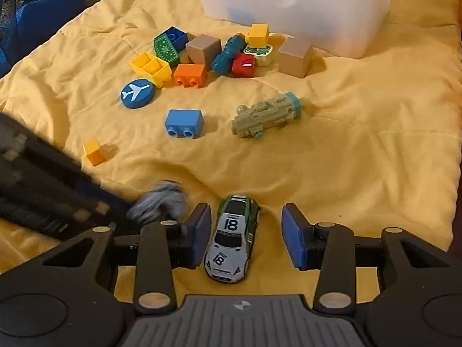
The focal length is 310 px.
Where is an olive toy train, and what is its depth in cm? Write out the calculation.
Pixel: (267, 115)
Edge pixels: (231, 127), (301, 105)
Size in pixels = √((301 − 231)² + (127 − 105)²) = 73 px
Actual size ≈ 6.4 cm
Depth = focal length × actual size ÷ size in pixels = 310 × 6.4 ÷ 73 = 27.2 cm
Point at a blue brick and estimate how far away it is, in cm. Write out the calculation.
Pixel: (184, 122)
Edge pixels: (164, 124), (203, 124)
Size in pixels = 203 − 164 = 39 px
Actual size ≈ 3.6 cm
Depth = focal length × actual size ÷ size in pixels = 310 × 3.6 ÷ 39 = 28.6 cm
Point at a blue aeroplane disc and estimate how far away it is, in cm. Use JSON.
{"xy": [138, 93], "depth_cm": 31.6}
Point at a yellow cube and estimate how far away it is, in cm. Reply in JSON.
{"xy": [96, 152], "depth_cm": 26.2}
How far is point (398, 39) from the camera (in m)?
0.335
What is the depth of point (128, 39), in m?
0.395
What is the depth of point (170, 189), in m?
0.218
